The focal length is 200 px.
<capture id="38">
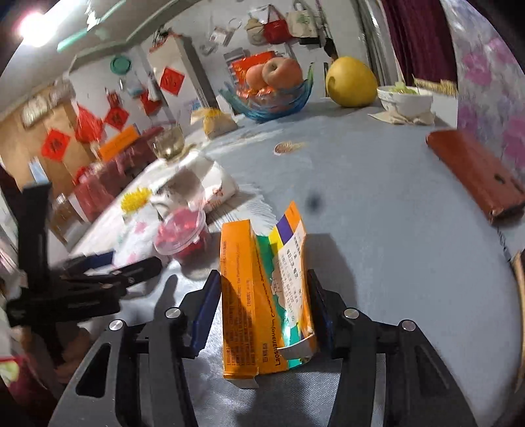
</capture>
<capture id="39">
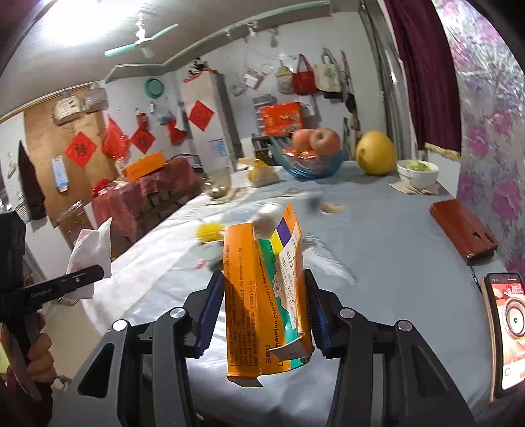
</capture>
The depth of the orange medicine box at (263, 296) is 0.107m.
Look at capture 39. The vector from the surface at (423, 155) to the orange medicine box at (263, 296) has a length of 1.143m.
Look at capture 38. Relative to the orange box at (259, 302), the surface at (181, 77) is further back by 1.720m.
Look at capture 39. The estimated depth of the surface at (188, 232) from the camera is 0.443m.
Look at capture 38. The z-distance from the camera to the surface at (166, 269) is 0.177m.
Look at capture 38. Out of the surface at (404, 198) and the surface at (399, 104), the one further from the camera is the surface at (399, 104).
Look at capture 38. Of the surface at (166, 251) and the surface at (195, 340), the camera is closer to the surface at (195, 340).
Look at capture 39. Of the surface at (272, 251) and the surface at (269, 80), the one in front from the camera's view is the surface at (272, 251).
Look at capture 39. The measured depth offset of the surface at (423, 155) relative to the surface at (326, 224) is 0.428m.
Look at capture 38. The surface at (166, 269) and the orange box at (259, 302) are 0.118m apart.
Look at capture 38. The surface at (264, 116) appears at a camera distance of 0.437m.
